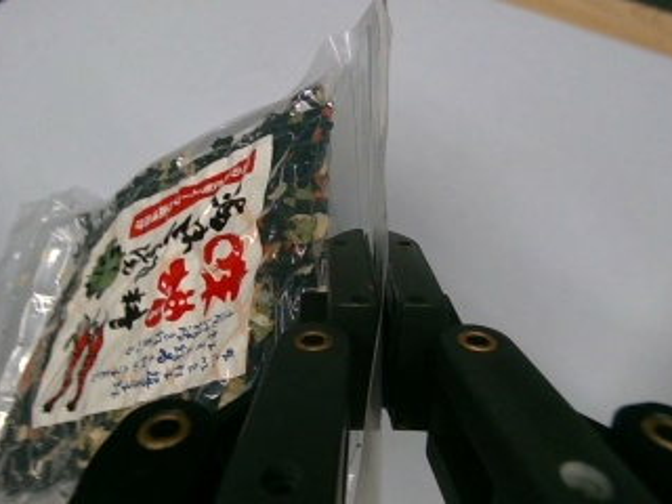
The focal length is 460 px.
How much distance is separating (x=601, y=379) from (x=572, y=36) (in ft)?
0.754

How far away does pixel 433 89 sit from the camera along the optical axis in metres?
0.295

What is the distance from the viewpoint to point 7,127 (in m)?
0.328

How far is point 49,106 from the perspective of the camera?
33.4cm

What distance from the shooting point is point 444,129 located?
0.277m

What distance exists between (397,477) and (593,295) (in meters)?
0.124

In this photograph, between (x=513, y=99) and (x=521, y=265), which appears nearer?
(x=521, y=265)

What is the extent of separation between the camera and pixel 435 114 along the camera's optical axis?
0.284 m

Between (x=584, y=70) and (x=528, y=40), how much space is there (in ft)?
0.143

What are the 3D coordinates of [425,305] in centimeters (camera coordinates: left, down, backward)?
(-1.5, 0.9, -7.9)

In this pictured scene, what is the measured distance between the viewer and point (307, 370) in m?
0.066

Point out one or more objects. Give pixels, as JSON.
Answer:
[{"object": "bag", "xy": [190, 284]}]

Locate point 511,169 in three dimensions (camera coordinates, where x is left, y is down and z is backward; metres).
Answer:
(-0.098, -0.047, -0.257)

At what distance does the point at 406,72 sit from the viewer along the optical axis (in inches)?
12.06

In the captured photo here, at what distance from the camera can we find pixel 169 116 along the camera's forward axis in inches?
12.31

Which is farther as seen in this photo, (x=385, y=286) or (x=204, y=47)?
(x=204, y=47)

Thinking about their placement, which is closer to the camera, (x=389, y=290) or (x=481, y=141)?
(x=389, y=290)

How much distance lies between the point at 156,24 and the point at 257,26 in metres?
0.089
